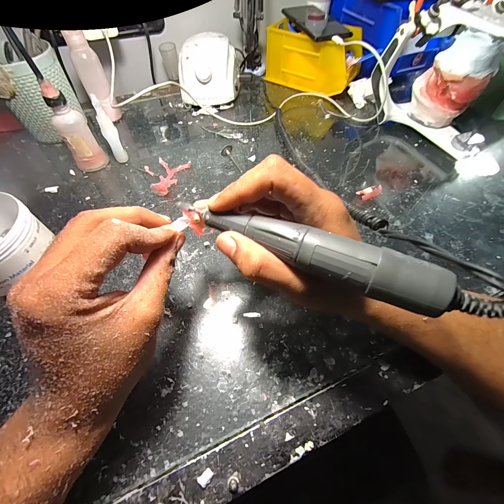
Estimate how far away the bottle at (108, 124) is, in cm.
34.0
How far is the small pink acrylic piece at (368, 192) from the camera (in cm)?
33.3
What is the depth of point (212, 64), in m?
0.416
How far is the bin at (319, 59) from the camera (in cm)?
48.7
